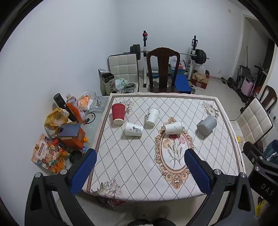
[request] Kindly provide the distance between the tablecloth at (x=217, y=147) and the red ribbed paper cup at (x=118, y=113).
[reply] 0.607 m
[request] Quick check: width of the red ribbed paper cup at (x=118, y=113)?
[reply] 0.076 m
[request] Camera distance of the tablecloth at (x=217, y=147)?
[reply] 0.474 m
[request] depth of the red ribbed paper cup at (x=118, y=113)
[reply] 0.595 m
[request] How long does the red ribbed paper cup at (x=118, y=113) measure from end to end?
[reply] 0.128 m
